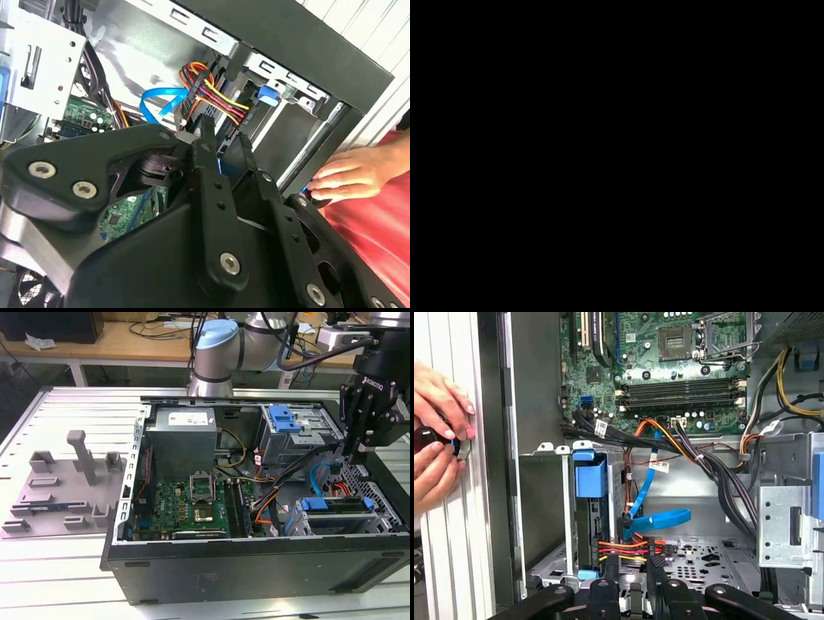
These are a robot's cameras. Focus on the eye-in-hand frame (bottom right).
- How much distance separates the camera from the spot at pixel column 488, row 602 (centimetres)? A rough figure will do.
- about 43 centimetres
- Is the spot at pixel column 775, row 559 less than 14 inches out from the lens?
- yes
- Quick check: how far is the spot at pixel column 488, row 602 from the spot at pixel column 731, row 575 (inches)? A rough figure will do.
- about 16 inches
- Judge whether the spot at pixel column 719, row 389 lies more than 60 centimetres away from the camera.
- no
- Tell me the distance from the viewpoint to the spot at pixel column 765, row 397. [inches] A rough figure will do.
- about 13 inches
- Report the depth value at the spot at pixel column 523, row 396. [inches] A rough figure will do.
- about 10 inches
